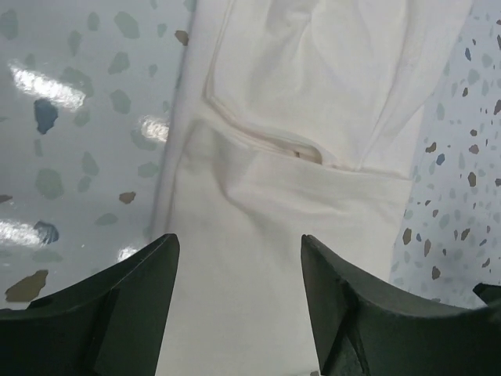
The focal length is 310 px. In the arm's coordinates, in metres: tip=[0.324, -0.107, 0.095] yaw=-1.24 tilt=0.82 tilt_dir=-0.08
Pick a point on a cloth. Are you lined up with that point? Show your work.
Cloth: at (293, 137)
Where the gripper would land if it went straight down: (194, 209)
Error right in the picture: about 0.087 m
Error up in the picture: about 0.058 m
Picture right, in the arm's axes = (cos(yaw), sin(yaw)) = (cos(-1.24), sin(-1.24)) = (0.325, -0.946)
Picture up, in the arm's axes = (-sin(yaw), cos(yaw)) = (0.946, 0.325)
Move = error right * picture right + error up * picture up = 0.087 * (0.325, -0.946) + 0.058 * (0.946, 0.325) = (0.083, -0.063) m
New position = tip + move = (0.324, -0.107) + (0.083, -0.063) = (0.407, -0.170) m
Distance to move = sqrt(0.083^2 + (-0.063)^2) = 0.104 m
Lined up (within 0.02 m)? 0.104 >= 0.02, so no
